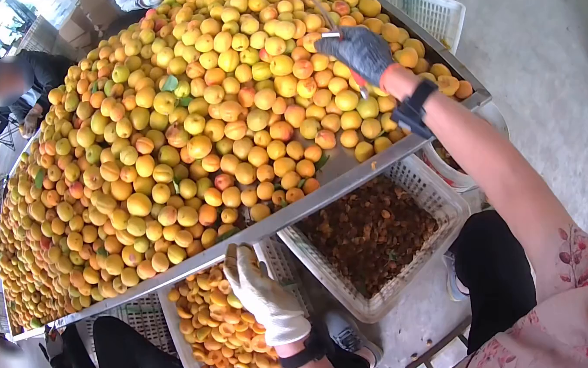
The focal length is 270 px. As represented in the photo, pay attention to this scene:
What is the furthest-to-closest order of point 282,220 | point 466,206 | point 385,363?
1. point 385,363
2. point 466,206
3. point 282,220

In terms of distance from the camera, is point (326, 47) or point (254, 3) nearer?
point (326, 47)

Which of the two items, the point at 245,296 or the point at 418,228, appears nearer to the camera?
the point at 245,296

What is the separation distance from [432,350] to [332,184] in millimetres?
675

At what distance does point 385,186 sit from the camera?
2.594 feet

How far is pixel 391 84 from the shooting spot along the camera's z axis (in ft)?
1.004

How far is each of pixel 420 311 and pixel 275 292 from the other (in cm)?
60.7

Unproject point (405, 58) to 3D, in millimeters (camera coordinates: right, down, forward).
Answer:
(217, -240, 442)

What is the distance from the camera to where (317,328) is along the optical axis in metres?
0.364

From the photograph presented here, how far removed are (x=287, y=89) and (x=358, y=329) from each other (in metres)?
0.672

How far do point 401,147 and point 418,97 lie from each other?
131mm

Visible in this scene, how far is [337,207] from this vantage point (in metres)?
0.827

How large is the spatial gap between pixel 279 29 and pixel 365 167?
30.7cm

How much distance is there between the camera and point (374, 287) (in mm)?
717

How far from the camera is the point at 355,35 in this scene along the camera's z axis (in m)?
0.316

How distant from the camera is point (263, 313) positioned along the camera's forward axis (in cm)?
30.1

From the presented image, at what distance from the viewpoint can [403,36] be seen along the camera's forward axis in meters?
0.476

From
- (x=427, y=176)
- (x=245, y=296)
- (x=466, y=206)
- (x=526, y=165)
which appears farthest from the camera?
(x=427, y=176)

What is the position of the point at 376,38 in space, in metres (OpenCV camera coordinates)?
(0.115, -0.201, 0.319)

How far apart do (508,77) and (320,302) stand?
112.5 centimetres

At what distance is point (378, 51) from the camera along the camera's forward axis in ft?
1.002

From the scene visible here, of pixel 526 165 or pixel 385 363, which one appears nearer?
pixel 526 165

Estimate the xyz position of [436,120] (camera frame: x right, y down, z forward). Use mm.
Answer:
(174, -75, 284)
